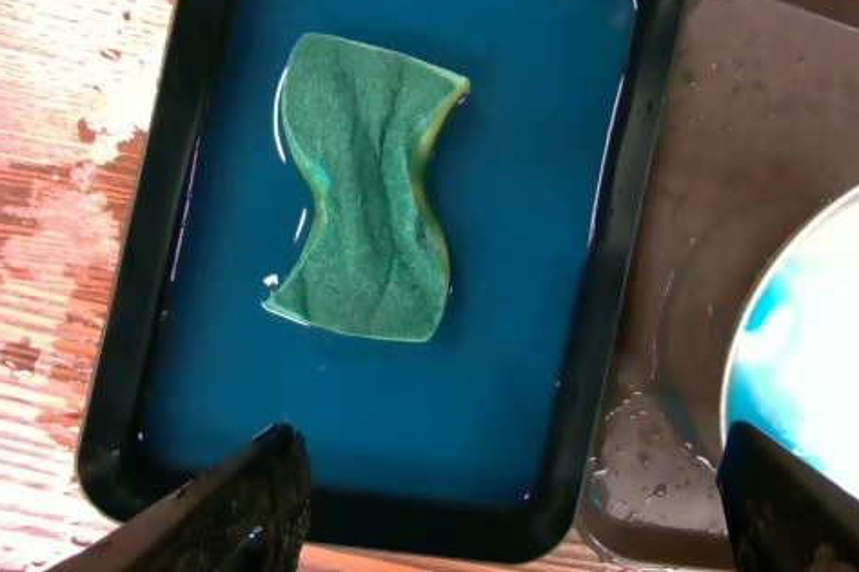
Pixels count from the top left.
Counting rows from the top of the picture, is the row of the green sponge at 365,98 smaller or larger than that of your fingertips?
Smaller
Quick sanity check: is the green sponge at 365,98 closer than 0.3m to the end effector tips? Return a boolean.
True
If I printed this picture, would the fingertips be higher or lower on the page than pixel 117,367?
Lower
